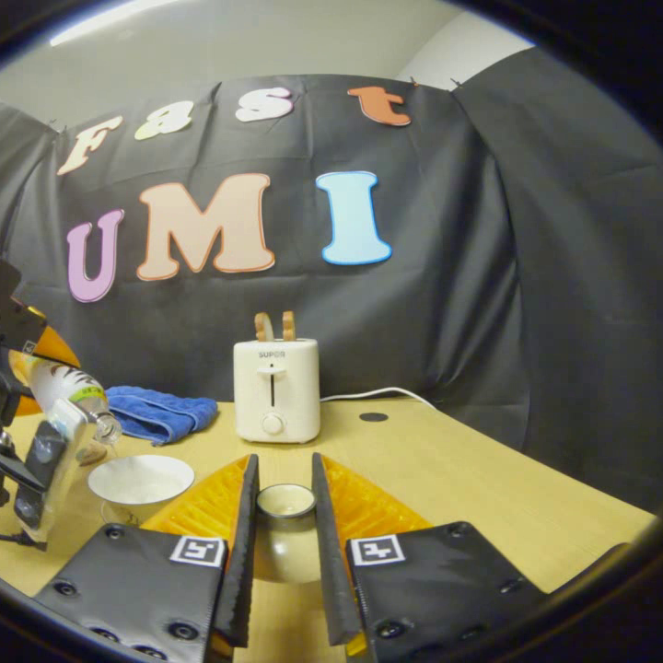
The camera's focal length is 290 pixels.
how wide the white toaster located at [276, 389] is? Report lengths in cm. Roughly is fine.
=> Approx. 14 cm
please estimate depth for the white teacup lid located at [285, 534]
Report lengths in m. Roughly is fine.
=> Approx. 0.09 m
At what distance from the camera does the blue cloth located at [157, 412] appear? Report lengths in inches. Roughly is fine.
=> Approx. 19 in
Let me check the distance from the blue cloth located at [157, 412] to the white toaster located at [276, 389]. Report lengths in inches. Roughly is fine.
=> Approx. 9 in
